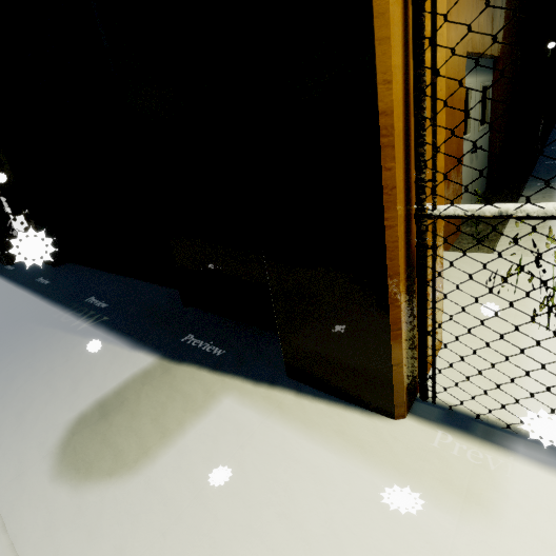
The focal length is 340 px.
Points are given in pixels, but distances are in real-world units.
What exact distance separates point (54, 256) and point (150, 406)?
6339 mm

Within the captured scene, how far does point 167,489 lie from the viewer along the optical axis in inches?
83.8

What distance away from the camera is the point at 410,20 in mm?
1606

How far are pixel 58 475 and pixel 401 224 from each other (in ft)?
9.20

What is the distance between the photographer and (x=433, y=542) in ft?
5.57

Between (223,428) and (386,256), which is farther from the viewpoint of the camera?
(223,428)

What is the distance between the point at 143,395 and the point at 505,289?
146 inches

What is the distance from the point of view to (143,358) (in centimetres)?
348

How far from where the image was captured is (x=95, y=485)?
7.24 ft

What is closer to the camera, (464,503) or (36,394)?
(464,503)

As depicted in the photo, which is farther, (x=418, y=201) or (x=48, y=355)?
(x=48, y=355)

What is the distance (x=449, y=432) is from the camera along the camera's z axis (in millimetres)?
2220

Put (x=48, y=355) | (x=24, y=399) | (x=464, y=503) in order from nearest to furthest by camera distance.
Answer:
(x=464, y=503)
(x=24, y=399)
(x=48, y=355)

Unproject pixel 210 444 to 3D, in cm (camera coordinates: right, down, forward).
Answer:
(-48, 116, 238)

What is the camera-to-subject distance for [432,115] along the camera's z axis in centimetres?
168

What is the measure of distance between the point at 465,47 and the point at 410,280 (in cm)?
409

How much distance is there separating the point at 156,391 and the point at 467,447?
2.37m

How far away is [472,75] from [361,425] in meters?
5.77

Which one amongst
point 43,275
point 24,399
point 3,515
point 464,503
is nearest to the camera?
point 464,503

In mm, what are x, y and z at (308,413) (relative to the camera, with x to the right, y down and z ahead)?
(207, 977, 2511)

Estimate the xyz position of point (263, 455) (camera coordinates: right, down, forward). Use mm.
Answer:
(-103, 1154, 2251)

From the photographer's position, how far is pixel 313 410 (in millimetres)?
2535

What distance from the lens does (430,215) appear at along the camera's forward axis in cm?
189
